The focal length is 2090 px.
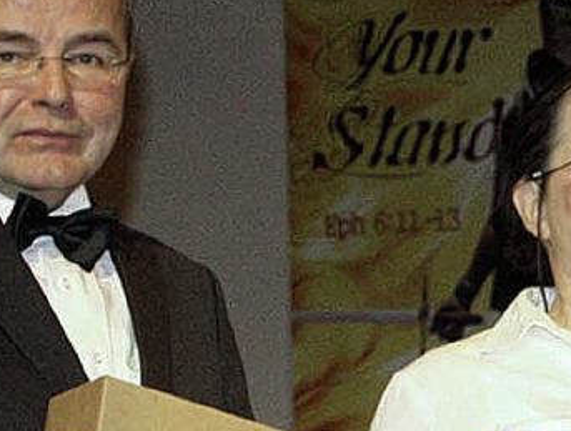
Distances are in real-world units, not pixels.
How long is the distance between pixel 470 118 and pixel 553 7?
443 mm

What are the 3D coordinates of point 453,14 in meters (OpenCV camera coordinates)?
(0.53, -0.63, 6.58)

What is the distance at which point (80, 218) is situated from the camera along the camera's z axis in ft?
9.81

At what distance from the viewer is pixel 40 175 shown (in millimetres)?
2934

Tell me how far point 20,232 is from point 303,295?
3.53 meters

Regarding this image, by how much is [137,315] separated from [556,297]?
838 mm

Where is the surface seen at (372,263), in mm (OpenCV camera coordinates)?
(268, 149, 6466)

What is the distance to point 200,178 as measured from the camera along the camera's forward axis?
6.52 m

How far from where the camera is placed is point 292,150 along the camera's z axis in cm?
652

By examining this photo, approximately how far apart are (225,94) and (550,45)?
3.39ft

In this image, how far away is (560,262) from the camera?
11.3 feet

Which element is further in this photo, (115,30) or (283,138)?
(283,138)

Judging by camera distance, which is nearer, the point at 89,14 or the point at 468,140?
the point at 89,14

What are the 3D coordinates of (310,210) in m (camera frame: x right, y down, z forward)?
(0.08, -0.02, 6.49)

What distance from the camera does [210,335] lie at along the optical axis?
3.04 metres

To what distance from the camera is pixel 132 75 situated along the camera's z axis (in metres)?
6.31

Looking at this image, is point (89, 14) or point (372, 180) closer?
point (89, 14)

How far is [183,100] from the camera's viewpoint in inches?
258

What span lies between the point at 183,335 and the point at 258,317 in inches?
135

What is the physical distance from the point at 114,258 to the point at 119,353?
175 millimetres

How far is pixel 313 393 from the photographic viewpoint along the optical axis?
20.9 feet
